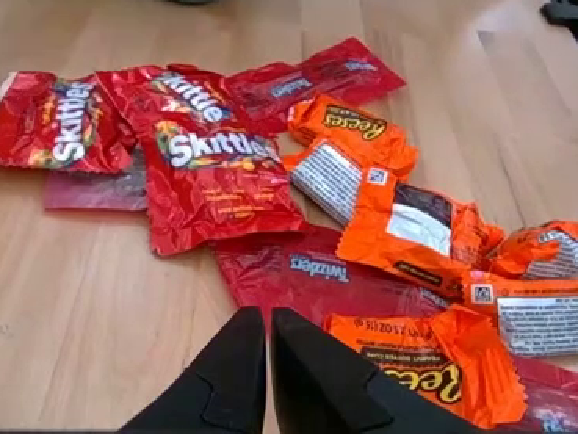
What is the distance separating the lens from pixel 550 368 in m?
0.22

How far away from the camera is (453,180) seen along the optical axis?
29.7 cm

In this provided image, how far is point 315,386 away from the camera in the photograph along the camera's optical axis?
0.07 metres

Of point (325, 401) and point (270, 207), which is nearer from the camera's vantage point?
point (325, 401)

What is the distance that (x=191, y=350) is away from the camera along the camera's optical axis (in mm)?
189

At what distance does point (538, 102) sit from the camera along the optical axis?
1.236 ft

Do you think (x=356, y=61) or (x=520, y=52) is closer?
(x=356, y=61)

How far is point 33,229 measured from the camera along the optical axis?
20.5 cm

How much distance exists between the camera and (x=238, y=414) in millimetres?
61

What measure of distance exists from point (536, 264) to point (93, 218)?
0.647 ft

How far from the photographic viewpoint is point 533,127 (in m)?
0.35

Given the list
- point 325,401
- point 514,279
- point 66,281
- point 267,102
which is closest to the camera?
point 325,401

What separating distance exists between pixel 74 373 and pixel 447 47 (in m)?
0.35

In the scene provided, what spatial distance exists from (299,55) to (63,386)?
10.21 inches

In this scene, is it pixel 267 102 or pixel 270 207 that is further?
pixel 267 102

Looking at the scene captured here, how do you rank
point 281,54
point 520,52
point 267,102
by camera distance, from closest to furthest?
point 267,102 < point 281,54 < point 520,52

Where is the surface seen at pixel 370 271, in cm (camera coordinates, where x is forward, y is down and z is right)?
(22.5, 2.4, 3.4)

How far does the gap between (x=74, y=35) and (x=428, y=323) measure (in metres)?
0.26

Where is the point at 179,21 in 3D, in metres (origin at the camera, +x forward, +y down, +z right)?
(0.341, -0.131, -0.074)

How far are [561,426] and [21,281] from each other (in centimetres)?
21.3

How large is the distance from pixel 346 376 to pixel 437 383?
12.6 cm

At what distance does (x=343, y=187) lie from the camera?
9.73 inches

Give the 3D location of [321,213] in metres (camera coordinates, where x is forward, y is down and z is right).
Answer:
(0.250, -0.001, 0.015)
